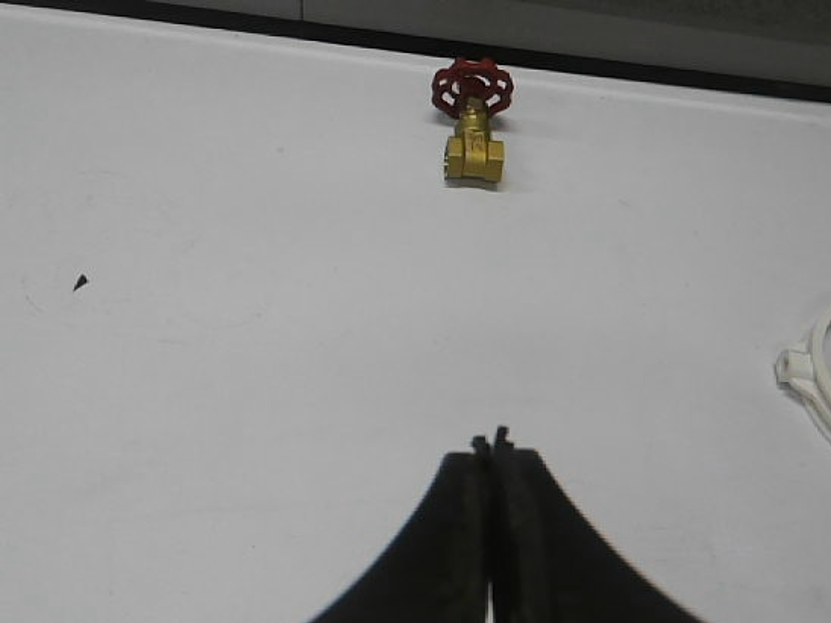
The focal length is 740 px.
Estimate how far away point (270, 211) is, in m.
0.421
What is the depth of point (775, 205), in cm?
49.9
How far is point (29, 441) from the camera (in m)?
0.317
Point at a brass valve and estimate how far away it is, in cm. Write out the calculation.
Pixel: (470, 90)
Opposite edges: (472, 62), (472, 176)
Apparent span = 176 − 62 = 114 px
Actual span ≈ 7.2 cm
Depth = focal length × actual span / apparent span = 740 × 7.2 / 114 = 46.7 cm
